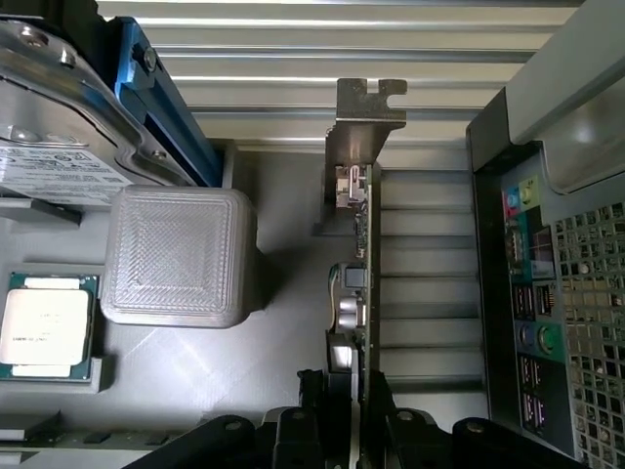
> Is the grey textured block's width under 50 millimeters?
yes
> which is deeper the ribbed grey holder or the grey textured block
the ribbed grey holder
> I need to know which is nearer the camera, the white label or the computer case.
the white label
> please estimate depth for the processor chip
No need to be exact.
194 millimeters
